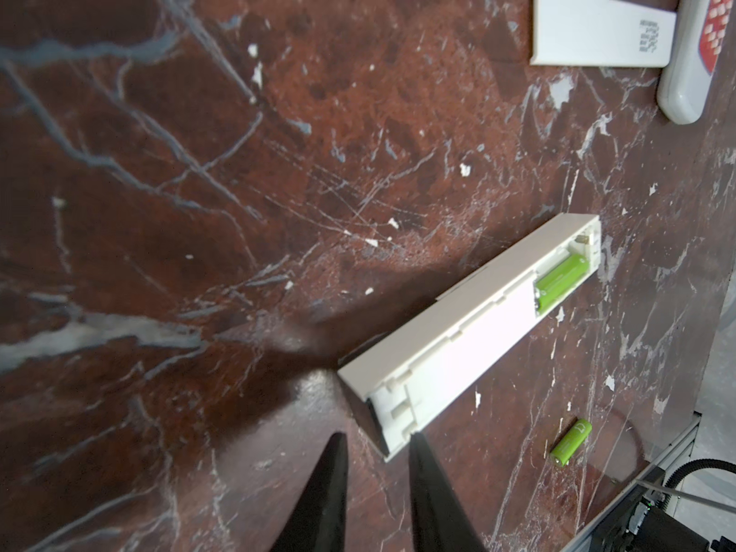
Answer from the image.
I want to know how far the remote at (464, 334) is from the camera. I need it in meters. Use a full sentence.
Seen from the camera, the remote at (464, 334) lies at a depth of 0.114 m.
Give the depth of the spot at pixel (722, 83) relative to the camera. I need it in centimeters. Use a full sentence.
The camera sees the spot at pixel (722, 83) at a depth of 28.2 cm.
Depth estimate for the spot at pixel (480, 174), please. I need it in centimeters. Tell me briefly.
The spot at pixel (480, 174) sits 13.7 cm from the camera.
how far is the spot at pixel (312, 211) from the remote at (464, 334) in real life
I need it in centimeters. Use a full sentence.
The straight-line distance between the remote at (464, 334) and the spot at pixel (312, 211) is 6.8 cm.
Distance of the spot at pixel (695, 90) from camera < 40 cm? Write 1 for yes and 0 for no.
1
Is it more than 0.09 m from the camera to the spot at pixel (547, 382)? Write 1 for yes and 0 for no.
1
